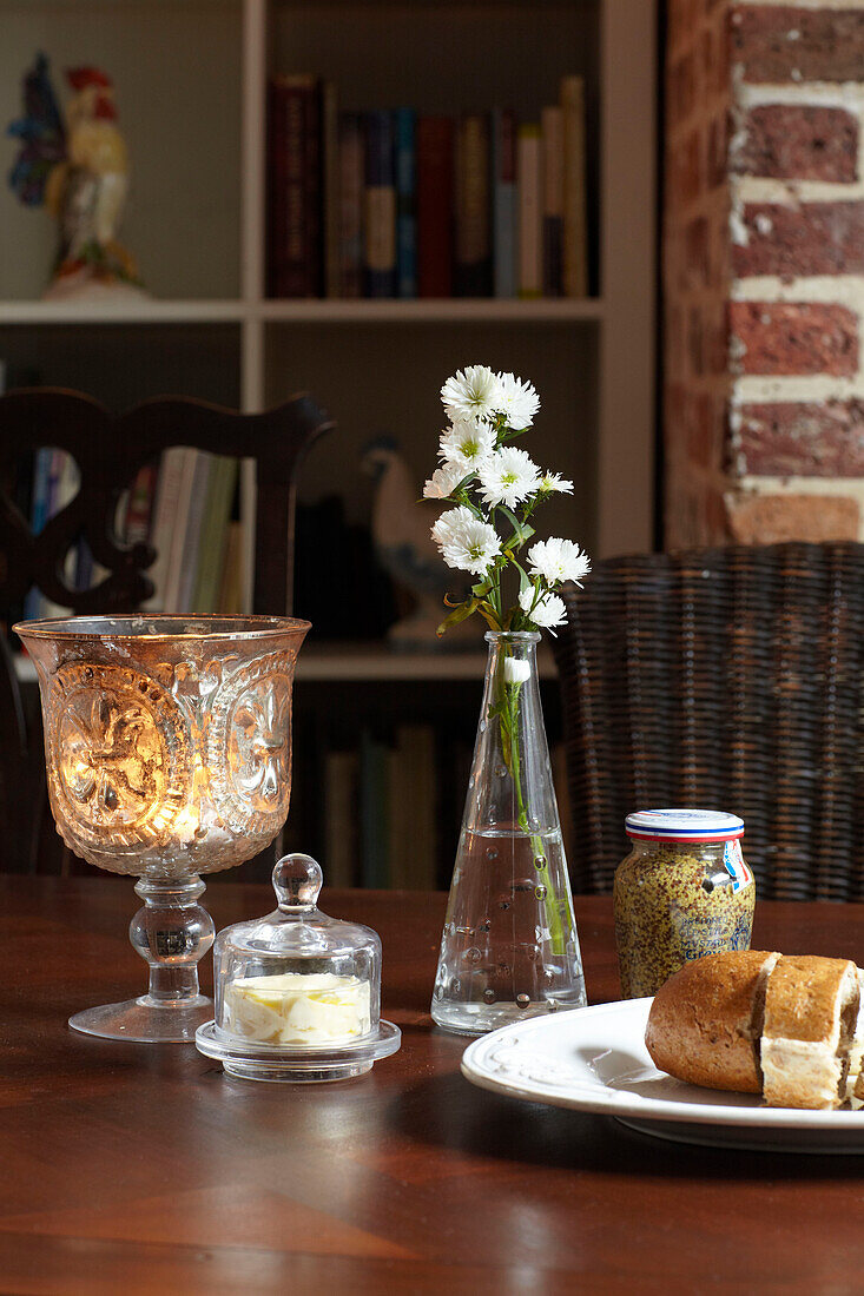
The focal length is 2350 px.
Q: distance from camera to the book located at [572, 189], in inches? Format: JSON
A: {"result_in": 106.5}
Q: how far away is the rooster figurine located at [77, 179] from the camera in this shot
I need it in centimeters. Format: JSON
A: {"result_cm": 282.1}
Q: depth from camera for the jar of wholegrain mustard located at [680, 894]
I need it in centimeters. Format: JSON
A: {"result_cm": 116.3}
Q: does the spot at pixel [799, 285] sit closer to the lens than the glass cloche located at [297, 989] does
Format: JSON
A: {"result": false}
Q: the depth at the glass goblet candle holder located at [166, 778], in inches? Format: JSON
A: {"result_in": 45.9}
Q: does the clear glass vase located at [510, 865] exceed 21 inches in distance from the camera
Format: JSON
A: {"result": true}
